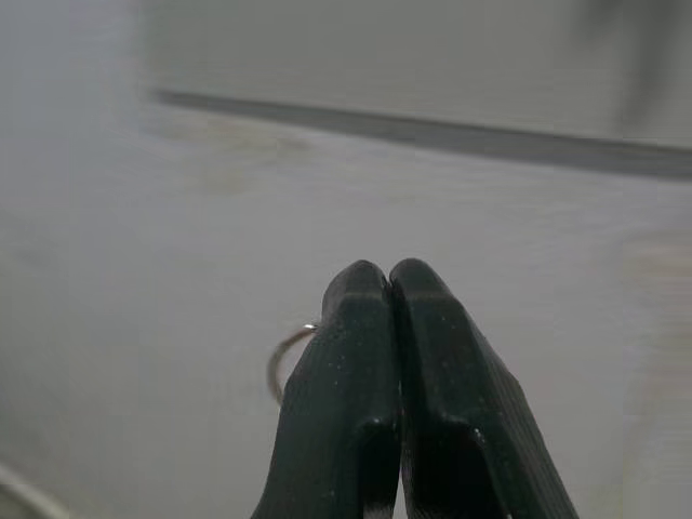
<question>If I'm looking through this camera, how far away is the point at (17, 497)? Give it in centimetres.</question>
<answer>Roughly 82.9 cm</answer>
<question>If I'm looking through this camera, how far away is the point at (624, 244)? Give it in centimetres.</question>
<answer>Roughly 18.8 cm</answer>
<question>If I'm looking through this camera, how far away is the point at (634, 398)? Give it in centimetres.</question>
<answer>Roughly 21.1 cm</answer>
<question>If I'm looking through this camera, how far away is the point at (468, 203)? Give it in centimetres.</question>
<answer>Roughly 21.4 cm</answer>
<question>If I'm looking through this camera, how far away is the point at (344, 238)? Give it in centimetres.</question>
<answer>Roughly 25.8 cm</answer>
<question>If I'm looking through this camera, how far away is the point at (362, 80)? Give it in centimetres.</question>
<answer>Roughly 21.3 cm</answer>
